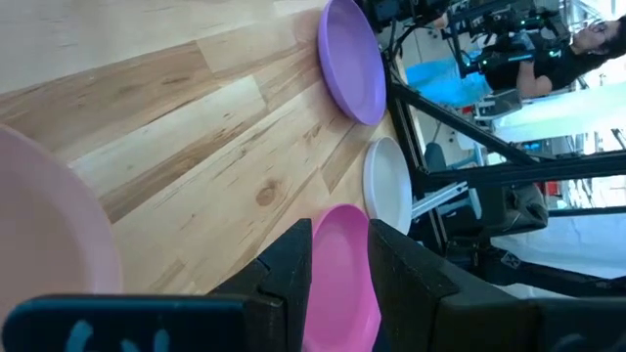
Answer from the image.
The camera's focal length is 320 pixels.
The distance from the camera to the spot at pixel column 387, row 98 comes out to 64 centimeters.
A straight line from the spot at pixel column 335, row 215 to the spot at pixel column 189, row 269 would be 20 centimeters long.
The depth of the spot at pixel column 335, row 215 is 40 centimeters.
